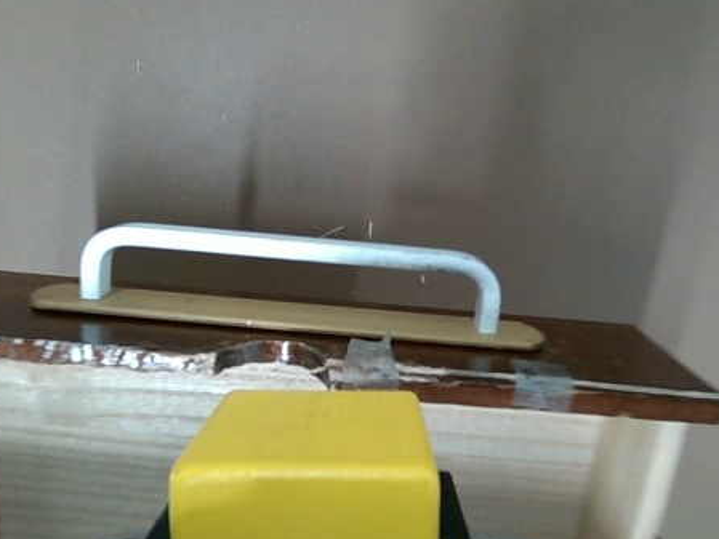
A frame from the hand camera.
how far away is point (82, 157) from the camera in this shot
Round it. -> Approx. 39 centimetres
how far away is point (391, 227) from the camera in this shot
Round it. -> Approx. 40 centimetres
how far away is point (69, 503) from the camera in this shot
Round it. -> Approx. 31 centimetres
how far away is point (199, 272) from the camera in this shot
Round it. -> Approx. 41 centimetres
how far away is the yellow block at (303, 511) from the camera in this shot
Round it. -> Approx. 12 centimetres
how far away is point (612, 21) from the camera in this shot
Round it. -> Approx. 36 centimetres
